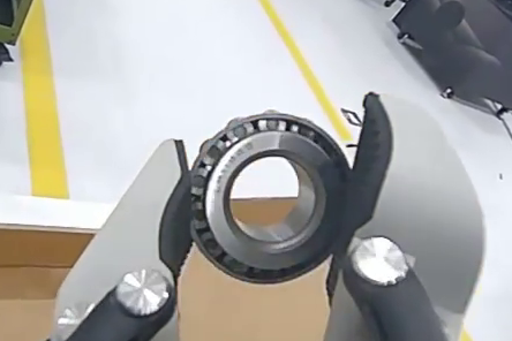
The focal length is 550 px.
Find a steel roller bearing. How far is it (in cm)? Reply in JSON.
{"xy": [278, 252], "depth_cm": 12.0}
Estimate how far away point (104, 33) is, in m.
2.024
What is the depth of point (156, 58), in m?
2.097
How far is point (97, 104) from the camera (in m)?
1.744
